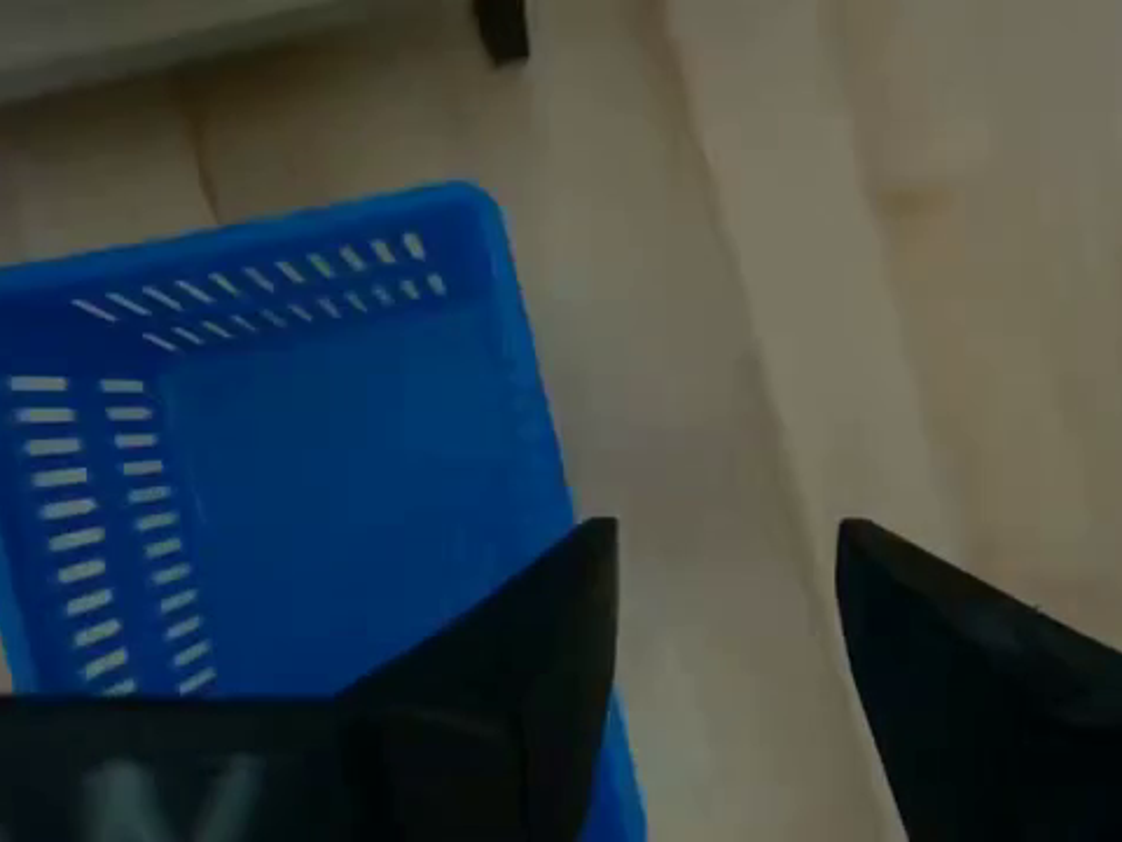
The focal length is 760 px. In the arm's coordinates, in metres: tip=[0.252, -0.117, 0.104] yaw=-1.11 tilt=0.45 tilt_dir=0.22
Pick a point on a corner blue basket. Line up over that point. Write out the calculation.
Corner blue basket: pixel (248, 422)
Going straight down, the gripper lands at: (666, 527)
Offset right in the image ~ -0.114 m
Offset up in the image ~ 0.030 m
Image right, in the arm's axes = (cos(yaw), sin(yaw)) = (cos(-1.11), sin(-1.11)) = (0.445, -0.896)
Image up, in the arm's axes = (-sin(yaw), cos(yaw)) = (0.896, 0.445)
Move = offset right * image right + offset up * image up = -0.114 * (0.445, -0.896) + 0.030 * (0.896, 0.445) = (-0.024, 0.115) m
New position = tip + move = (0.252, -0.117) + (-0.024, 0.115) = (0.228, -0.002) m
Length of the move = sqrt((-0.024)**2 + 0.115**2) = 0.117 m
Lined up already (within 0.02 m)? 0.117 >= 0.02, so no
